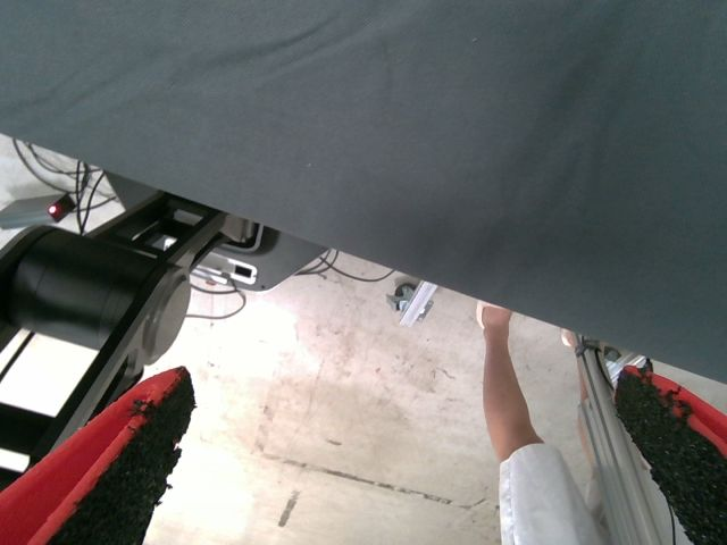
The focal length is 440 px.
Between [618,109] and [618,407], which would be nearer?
[618,407]

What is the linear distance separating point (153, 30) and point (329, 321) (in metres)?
1.353

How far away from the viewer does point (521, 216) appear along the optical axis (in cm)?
17.9

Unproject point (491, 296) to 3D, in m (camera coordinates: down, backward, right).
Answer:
(0.008, -0.208, 0.059)

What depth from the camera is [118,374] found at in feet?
1.452

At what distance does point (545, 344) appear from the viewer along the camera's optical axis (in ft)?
4.638

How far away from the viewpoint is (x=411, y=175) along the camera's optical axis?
17.5 centimetres

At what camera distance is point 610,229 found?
0.178m

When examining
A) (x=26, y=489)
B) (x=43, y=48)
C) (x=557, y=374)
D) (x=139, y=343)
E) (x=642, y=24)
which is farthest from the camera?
(x=557, y=374)

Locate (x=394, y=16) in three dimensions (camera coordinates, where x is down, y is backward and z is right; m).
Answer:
(-0.086, -0.141, 0.009)

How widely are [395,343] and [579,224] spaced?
134.9 centimetres

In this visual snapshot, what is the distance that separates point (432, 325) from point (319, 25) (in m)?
1.323

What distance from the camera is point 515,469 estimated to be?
0.832m

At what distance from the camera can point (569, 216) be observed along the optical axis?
17.6cm

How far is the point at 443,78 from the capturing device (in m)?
0.151

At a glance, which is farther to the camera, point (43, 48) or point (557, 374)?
point (557, 374)

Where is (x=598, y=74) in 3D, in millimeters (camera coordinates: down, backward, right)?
(-68, -143, 76)

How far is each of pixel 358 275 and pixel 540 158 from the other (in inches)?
46.15

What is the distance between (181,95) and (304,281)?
122.3 centimetres

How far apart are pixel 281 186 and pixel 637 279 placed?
6.33 inches

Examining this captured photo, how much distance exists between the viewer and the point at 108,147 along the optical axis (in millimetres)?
183

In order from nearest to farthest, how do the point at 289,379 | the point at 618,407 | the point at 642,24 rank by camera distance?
the point at 618,407, the point at 642,24, the point at 289,379

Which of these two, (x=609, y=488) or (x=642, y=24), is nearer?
(x=642, y=24)
